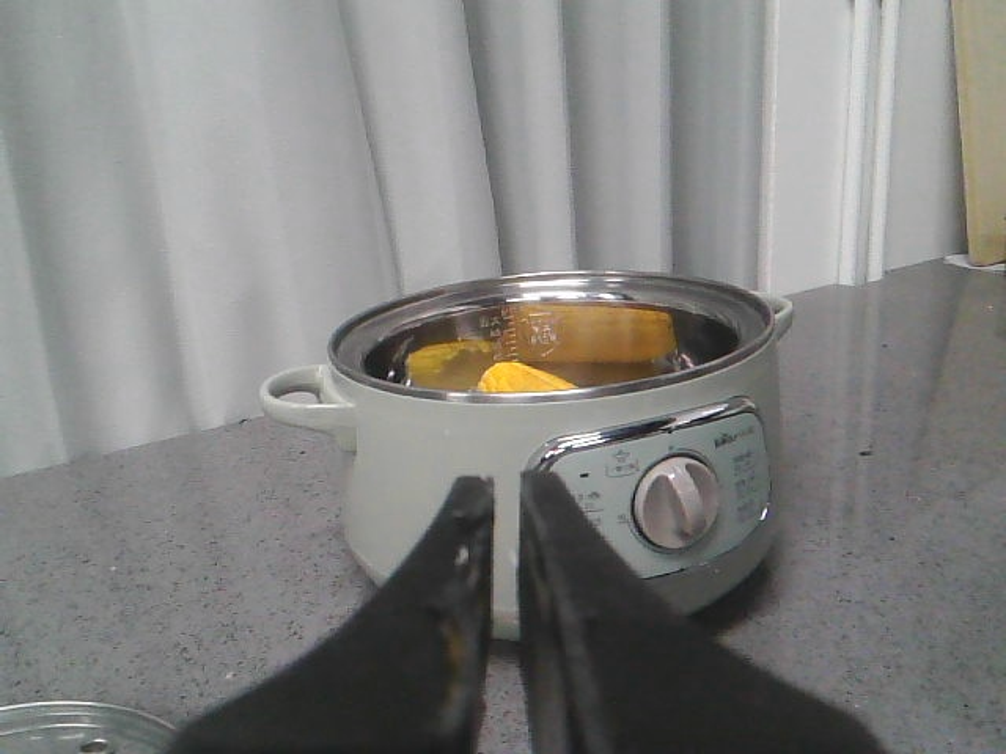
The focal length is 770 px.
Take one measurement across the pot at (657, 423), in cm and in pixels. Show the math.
Actual span ≈ 21.2 cm
Edge pixels: (349, 479), (779, 418)
Apparent span = √((779 − 349)² + (479 − 418)²) = 434 px
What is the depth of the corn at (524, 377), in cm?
52.0
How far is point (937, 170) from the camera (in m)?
0.996
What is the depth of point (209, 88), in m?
0.629
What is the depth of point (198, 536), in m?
0.515
